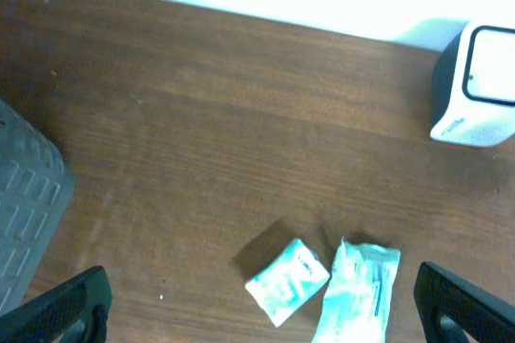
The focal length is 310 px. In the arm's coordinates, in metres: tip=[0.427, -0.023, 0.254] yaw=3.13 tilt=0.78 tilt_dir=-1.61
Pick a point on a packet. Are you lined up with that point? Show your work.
Packet: at (290, 280)
Spot straight below the gripper: (257, 278)
Error right in the picture: about 0.033 m
Error up in the picture: about -0.003 m
Picture right, in the arm's axes = (cos(yaw), sin(yaw)) = (cos(3.13), sin(3.13)) = (-1.000, 0.012)
Picture up, in the arm's axes = (-sin(yaw), cos(yaw)) = (-0.012, -1.000)
Move = error right * picture right + error up * picture up = 0.033 * (-1.000, 0.012) + (-0.003) * (-0.012, -1.000) = (-0.033, 0.003) m
New position = tip + move = (0.427, -0.023) + (-0.033, 0.003) = (0.394, -0.020) m
Distance to move = sqrt((-0.033)^2 + 0.003^2) = 0.033 m
Lined up (within 0.02 m)? 0.033 >= 0.02, so no
